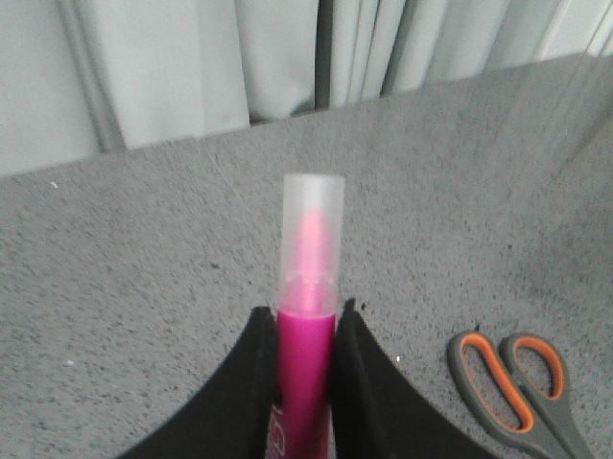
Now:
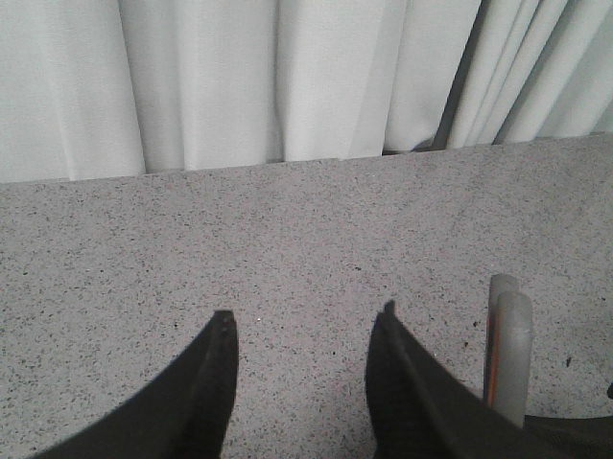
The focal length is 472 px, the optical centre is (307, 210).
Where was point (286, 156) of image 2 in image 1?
[125, 141]
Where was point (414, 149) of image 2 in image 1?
[293, 113]
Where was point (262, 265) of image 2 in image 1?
[80, 285]
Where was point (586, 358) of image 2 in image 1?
[497, 322]
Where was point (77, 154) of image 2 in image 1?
out of view
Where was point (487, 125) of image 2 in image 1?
[368, 76]
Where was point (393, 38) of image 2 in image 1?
out of view
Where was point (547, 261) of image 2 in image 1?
[443, 215]
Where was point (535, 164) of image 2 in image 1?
[424, 111]
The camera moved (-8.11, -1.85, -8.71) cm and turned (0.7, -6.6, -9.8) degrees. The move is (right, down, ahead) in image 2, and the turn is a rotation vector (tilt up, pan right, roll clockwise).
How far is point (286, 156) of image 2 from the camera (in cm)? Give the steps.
Match in image 1: (125, 141)
Lens distortion: small
Without the rotation = (125, 141) rotated by (-0.7, 6.6, 9.8) degrees = (198, 125)
Parallax in x = 198 - 286 = -88 px
Pixels from centre = 198 - 307 = -109 px
Depth = (focal length * move right - pixels from centre * move ahead) / parallax = (472 * (-8.11) - (-109) * (-8.71)) / (-88) = (-3827.92 - 949.39) / (-88) = -4777.31 / (-88) = 54.3 cm
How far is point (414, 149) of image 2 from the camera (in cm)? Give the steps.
Match in image 1: (293, 113)
Lens distortion: small
Without the rotation = (293, 113) rotated by (-0.7, 6.6, 9.8) degrees = (363, 122)
Parallax in x = 363 - 414 = -51 px
Pixels from centre = 363 - 307 = 56 px
Depth = (focal length * move right - pixels from centre * move ahead) / parallax = (472 * (-8.11) - 56 * (-8.71)) / (-51) = (-3827.92 - (-487.76)) / (-51) = -3340.16 / (-51) = 65.5 cm
